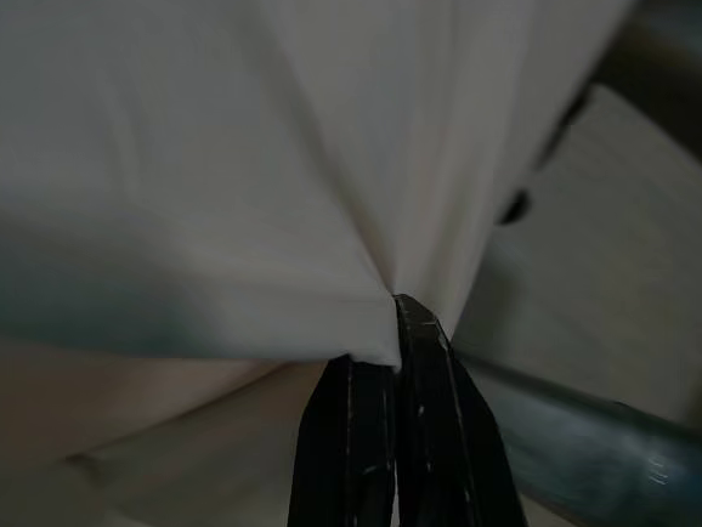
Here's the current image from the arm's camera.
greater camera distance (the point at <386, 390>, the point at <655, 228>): The point at <655, 228>.
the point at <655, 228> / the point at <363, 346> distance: 98 cm.
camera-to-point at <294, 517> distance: 6 cm.
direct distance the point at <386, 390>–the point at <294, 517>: 2 cm.
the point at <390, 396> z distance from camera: 8 cm.
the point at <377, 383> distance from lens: 8 cm.
